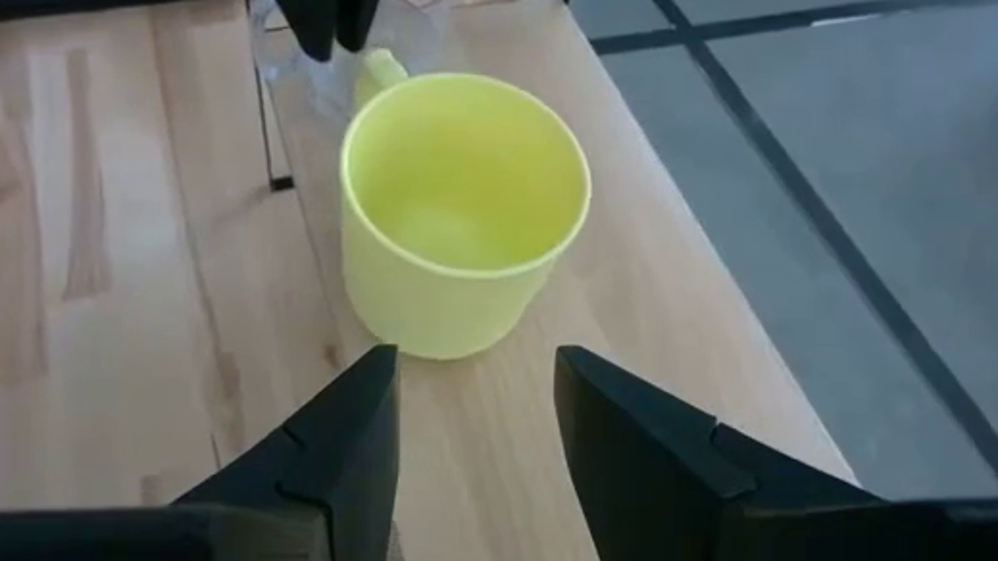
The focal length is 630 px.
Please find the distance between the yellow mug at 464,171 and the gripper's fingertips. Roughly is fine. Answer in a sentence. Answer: The yellow mug at 464,171 is 16 centimeters away.
